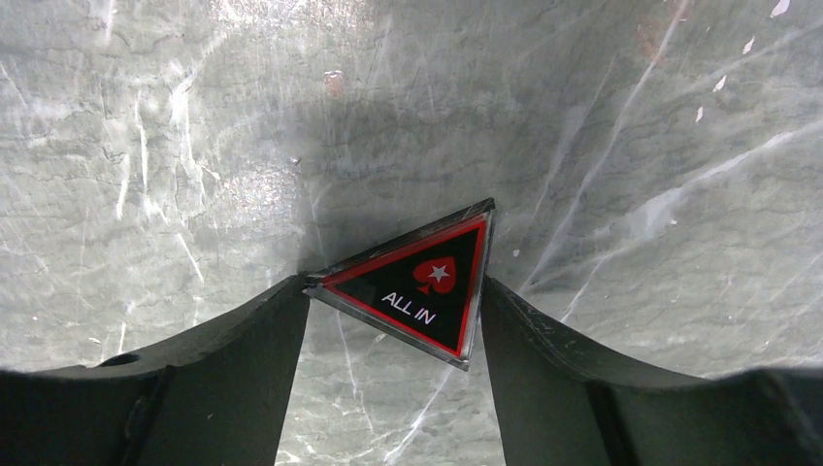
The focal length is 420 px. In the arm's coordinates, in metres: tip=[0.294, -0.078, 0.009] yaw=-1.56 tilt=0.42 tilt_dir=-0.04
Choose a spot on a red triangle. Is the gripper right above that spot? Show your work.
Red triangle: at (412, 286)
Going straight down, the gripper lands at: (393, 284)
Offset right in the image ≈ 0.006 m
Offset up in the image ≈ 0.003 m
Image right, in the arm's axes = (cos(yaw), sin(yaw)) = (cos(-1.56), sin(-1.56)) = (0.011, -1.000)
Image up, in the arm's axes = (-sin(yaw), cos(yaw)) = (1.000, 0.011)
Move = offset right · image right + offset up · image up = 0.006 · (0.011, -1.000) + 0.003 · (1.000, 0.011) = (0.003, -0.006) m
New position = tip + move = (0.294, -0.078) + (0.003, -0.006) = (0.297, -0.084) m
Distance to move = √(0.003² + (-0.006)²) = 0.007 m
Lined up (within 0.02 m)? 0.007 < 0.02, so yes
